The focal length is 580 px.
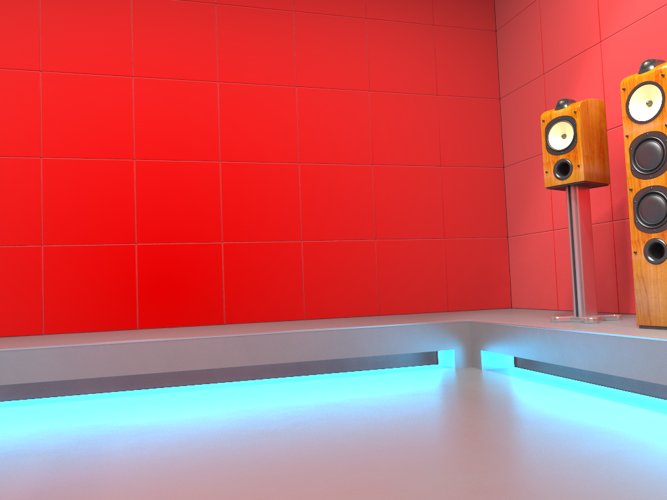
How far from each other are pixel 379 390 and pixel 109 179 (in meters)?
2.01

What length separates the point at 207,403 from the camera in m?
2.37

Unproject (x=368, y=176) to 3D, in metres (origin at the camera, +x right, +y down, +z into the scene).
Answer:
(0.24, -0.49, 3.83)

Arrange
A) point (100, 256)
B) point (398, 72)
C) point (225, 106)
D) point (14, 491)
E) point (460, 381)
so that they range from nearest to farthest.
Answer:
point (14, 491) < point (460, 381) < point (100, 256) < point (225, 106) < point (398, 72)

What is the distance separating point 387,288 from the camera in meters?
3.81

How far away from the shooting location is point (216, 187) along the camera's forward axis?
354 centimetres

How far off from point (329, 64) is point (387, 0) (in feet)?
2.14

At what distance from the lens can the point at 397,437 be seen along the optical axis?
1.75 metres

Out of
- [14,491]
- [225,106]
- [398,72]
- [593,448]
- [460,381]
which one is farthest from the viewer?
[398,72]

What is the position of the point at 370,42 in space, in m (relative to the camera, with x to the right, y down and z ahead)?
(0.25, -1.40, 3.90)

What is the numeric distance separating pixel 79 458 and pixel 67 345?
97 centimetres

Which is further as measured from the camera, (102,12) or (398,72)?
(398,72)

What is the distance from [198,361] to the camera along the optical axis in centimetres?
267

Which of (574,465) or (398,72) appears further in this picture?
(398,72)

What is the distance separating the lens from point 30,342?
277 cm

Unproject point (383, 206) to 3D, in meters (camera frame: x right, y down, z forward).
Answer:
(0.34, -0.29, 3.85)

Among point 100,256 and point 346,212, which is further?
point 346,212

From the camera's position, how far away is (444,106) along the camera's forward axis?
4.02 m

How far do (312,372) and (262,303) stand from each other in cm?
71

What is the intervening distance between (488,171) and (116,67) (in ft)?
8.30

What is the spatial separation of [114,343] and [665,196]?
2.33 m

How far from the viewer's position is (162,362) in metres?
2.62

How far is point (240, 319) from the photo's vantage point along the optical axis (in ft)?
11.6
